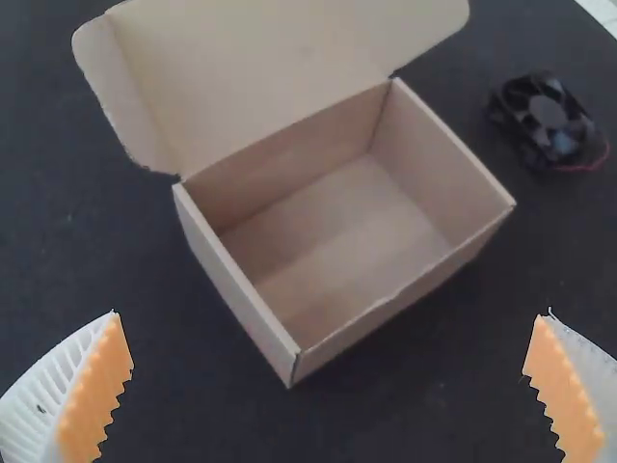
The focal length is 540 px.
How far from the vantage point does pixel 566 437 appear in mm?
98

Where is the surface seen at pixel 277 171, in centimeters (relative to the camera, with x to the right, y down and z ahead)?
(-3.8, -4.9, 36.7)

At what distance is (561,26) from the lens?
0.589m

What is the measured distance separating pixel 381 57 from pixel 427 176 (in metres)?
0.094

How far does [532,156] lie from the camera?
0.454m

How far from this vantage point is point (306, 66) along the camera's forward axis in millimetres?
339

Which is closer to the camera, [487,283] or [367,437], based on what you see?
[367,437]

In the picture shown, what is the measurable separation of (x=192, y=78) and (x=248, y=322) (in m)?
0.156

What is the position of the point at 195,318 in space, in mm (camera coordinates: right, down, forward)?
(-95, 54, 356)

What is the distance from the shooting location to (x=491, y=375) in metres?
0.365

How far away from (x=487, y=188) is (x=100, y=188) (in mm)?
295

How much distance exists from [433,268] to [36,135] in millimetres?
365

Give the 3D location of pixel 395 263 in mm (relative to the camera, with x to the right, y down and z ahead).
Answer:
(47, 17, 394)

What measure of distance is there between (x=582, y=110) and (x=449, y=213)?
209 millimetres

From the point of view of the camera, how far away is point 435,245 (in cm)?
40.5

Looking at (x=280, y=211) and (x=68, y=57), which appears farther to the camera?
(x=68, y=57)

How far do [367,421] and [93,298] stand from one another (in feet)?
0.699

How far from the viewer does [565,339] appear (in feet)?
0.368

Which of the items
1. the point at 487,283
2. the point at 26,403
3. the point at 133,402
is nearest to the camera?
the point at 26,403

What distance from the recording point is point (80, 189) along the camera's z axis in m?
0.390

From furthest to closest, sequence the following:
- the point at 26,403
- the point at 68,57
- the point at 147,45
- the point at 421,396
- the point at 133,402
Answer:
the point at 68,57 → the point at 421,396 → the point at 133,402 → the point at 147,45 → the point at 26,403

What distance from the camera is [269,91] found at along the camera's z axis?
328mm

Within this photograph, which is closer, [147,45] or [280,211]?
[147,45]
